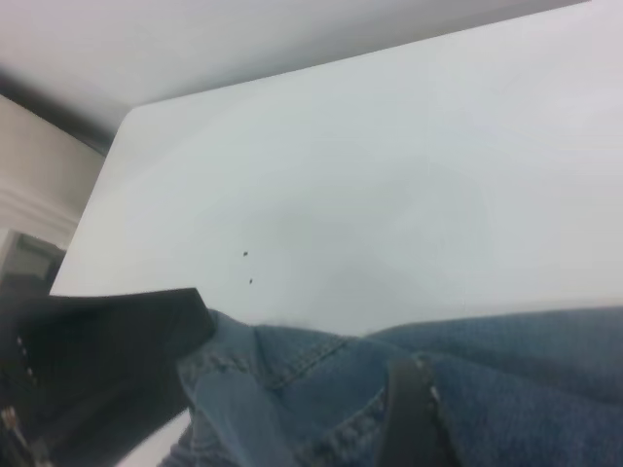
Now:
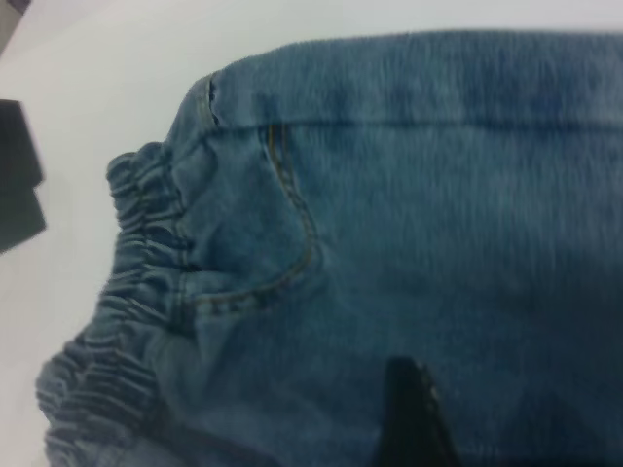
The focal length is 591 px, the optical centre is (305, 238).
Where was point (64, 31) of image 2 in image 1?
[146, 164]
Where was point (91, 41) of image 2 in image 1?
[169, 170]
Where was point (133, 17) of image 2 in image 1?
[203, 145]
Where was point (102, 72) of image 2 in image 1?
[182, 195]
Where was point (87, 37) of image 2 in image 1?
[166, 167]
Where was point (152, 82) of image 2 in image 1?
[225, 199]
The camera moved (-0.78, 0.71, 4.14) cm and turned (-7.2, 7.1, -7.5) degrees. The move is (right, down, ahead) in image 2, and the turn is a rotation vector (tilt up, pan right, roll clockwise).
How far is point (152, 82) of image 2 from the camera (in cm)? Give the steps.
Match in image 1: (225, 199)
Lens distortion: small
Corrected for the turn = (225, 199) rotated by (7.2, -7.1, 7.5) degrees = (158, 106)
Disparity in y = 106 - 82 = 24 px
Pixels from centre = 106 - 238 = -132 px
Depth = (focal length * move down - pixels from centre * move ahead) / disparity = (591 * 0.71 - (-132) * 4.14) / 24 = (419.61 - (-546.48)) / 24 = 966.09 / 24 = 40.3 cm
